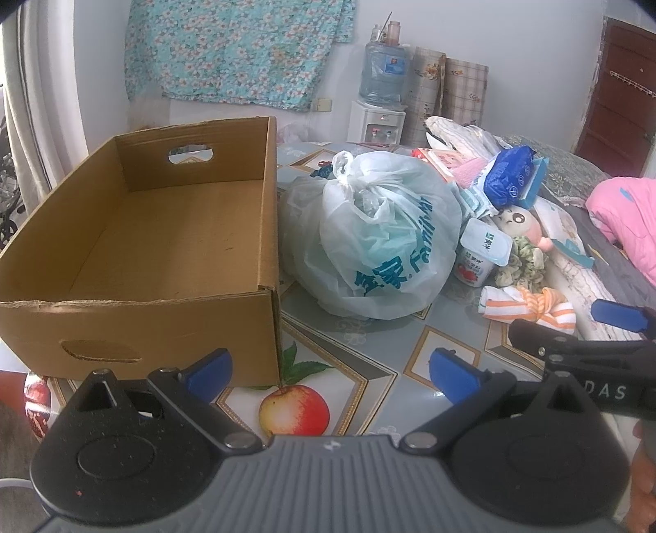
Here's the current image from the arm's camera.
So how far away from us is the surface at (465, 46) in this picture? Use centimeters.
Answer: 140.0 cm
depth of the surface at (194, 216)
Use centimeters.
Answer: 39.9 cm
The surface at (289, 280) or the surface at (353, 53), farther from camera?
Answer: the surface at (353, 53)
